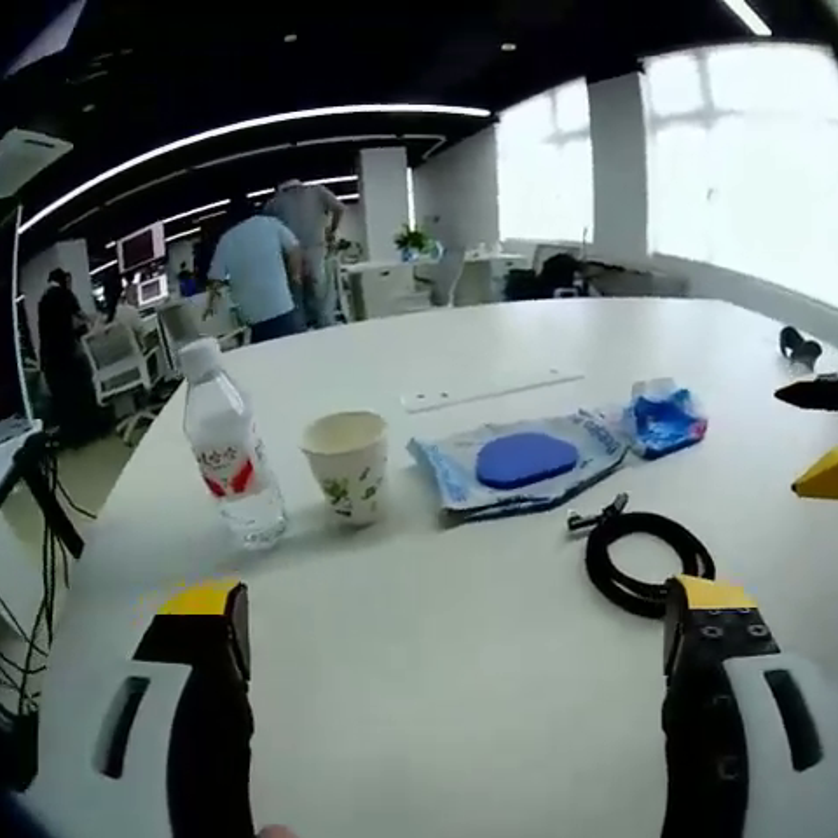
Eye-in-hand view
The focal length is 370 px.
Between the paper cup and the bottle, the one more in the foreground is the bottle.
The true width of the paper cup is 5.8 cm.
The overall length of the paper cup works out to 9.3 cm.
In the real scene, the bottle @ x=227, y=449 and the paper cup @ x=344, y=475 are separated by 9.2 cm, point to point.
